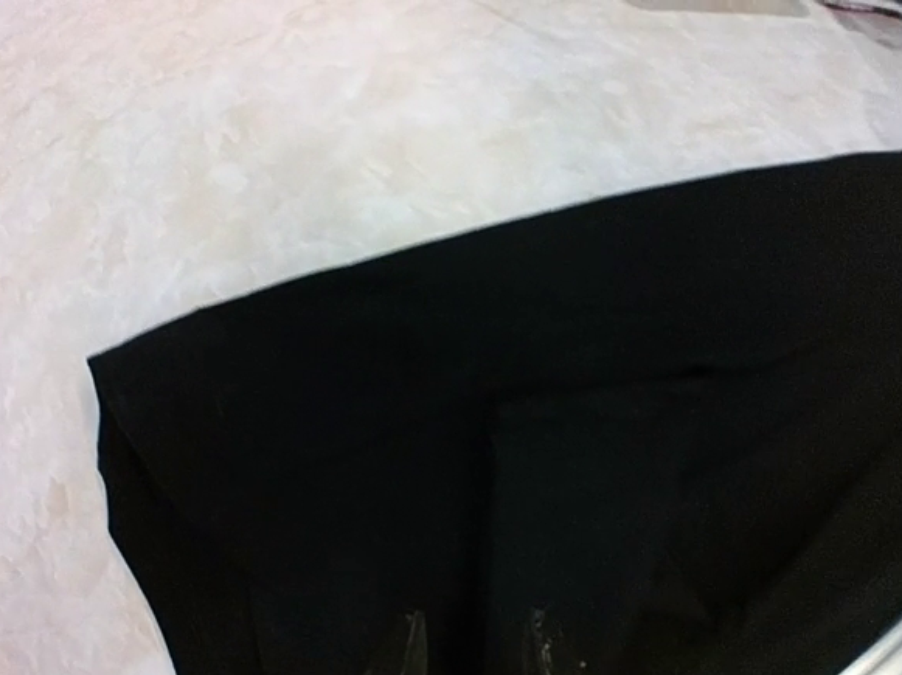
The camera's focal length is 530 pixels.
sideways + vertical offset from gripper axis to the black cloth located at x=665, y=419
9 centimetres to the right, 4 centimetres down
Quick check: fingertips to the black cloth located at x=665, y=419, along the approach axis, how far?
14 centimetres
